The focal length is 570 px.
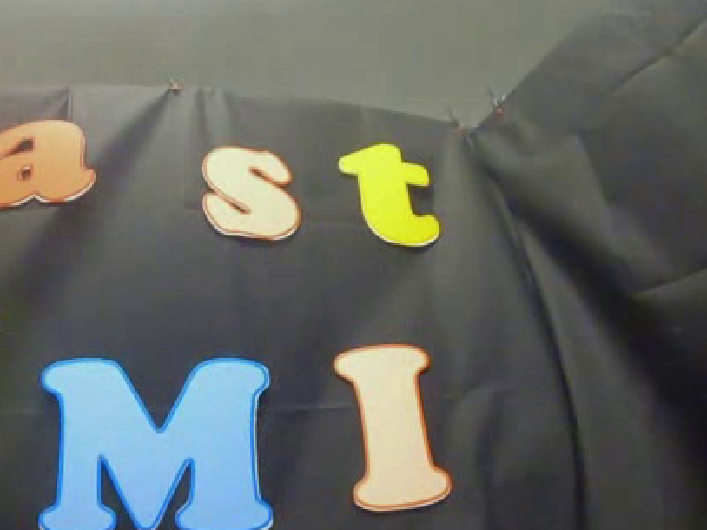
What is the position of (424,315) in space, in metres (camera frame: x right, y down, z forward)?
(0.127, 0.094, 1.014)

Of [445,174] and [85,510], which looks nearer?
[85,510]

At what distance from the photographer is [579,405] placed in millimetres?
958

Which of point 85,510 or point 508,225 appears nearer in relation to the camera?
point 85,510

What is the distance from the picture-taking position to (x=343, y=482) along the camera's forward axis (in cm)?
80.4

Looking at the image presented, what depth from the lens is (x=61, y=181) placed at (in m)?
0.917

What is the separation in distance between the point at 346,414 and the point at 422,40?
1.760m

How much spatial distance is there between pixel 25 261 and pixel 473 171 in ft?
3.097

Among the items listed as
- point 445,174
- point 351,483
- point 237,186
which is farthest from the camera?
point 445,174

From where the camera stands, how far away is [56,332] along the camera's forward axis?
77.5cm

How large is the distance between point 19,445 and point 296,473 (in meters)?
0.418

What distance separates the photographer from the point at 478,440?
2.984 ft

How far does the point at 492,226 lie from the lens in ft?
3.856

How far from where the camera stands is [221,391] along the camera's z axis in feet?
2.659

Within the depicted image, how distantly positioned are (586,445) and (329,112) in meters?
0.899

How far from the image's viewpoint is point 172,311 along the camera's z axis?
85.2cm

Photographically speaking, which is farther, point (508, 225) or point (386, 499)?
point (508, 225)

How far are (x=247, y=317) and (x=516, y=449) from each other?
0.520 m

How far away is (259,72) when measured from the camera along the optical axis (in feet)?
6.941

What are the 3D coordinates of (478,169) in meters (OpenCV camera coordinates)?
(0.298, -0.255, 1.273)

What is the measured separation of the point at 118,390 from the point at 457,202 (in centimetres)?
79.9

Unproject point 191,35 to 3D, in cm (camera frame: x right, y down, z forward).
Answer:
(-48.7, -101.4, 195.6)

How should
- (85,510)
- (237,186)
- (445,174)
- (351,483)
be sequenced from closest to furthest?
(85,510) < (351,483) < (237,186) < (445,174)
